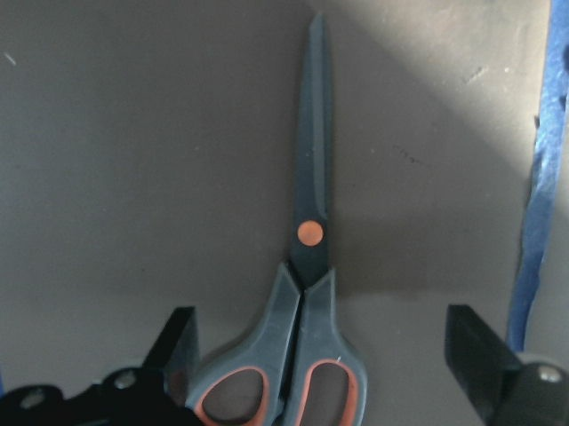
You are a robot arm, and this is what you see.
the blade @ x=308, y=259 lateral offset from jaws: Left: 5 millimetres
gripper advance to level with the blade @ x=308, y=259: 11 millimetres
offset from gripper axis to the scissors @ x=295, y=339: Left: 10 millimetres, down: 18 millimetres
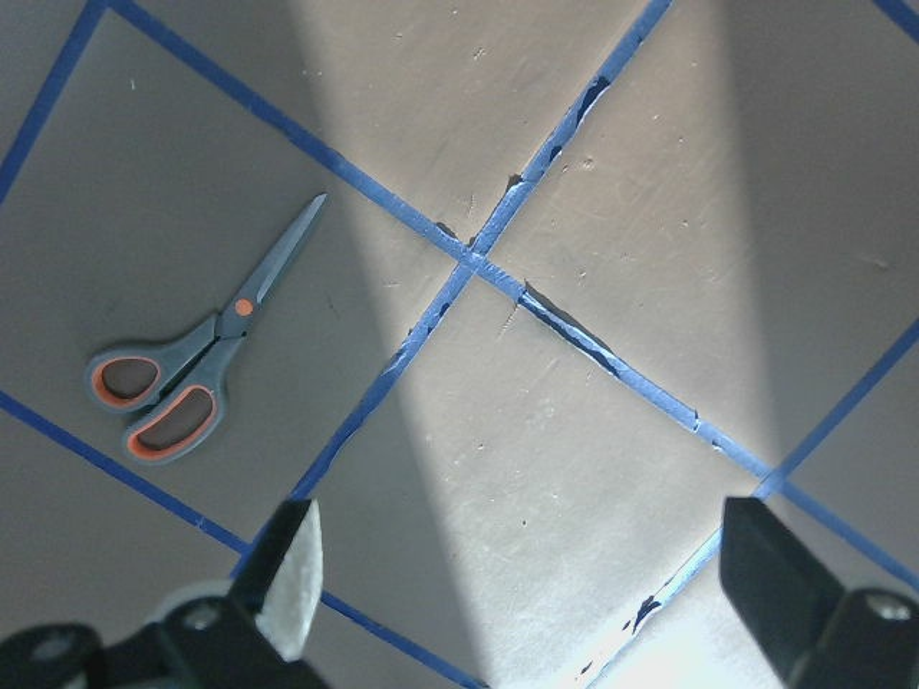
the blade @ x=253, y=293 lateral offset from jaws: Left: 141 millimetres
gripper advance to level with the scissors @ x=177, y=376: 230 millimetres
